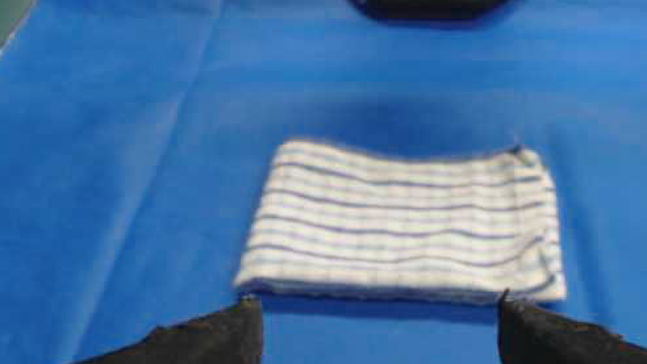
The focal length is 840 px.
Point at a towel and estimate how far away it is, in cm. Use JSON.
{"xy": [354, 222], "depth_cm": 51.1}
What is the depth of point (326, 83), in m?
0.67
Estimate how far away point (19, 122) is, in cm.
63.2
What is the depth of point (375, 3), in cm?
77.0
